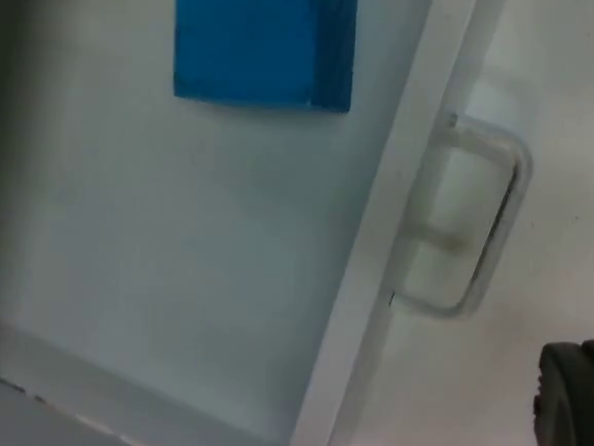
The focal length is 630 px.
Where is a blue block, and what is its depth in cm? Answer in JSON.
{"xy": [265, 24], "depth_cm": 20.6}
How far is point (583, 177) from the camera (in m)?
0.222
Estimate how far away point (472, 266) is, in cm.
23.9
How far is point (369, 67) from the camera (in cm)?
25.3
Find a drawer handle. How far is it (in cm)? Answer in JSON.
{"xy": [487, 141], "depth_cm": 23.5}
